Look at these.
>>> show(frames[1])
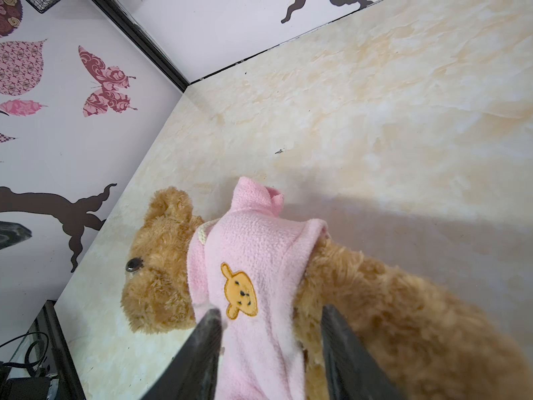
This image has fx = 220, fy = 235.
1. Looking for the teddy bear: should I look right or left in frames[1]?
left
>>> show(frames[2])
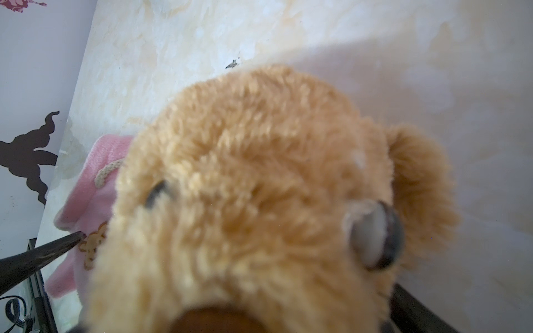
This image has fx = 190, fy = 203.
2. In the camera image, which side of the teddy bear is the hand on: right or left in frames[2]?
right
